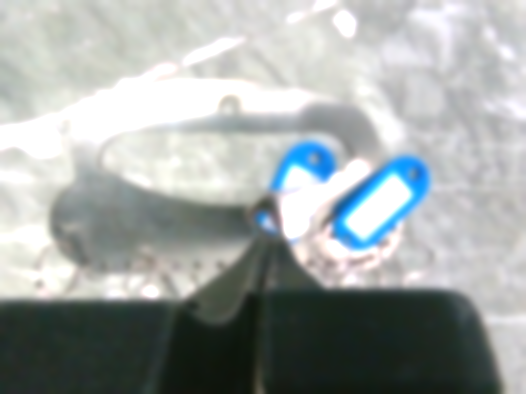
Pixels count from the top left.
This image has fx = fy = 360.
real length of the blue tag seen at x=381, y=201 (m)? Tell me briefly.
It measures roughly 0.048 meters.
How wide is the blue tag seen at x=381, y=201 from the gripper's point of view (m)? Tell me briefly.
I'd estimate 0.023 meters.
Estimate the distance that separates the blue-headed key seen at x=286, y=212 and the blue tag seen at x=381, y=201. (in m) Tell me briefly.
0.040 meters or so.
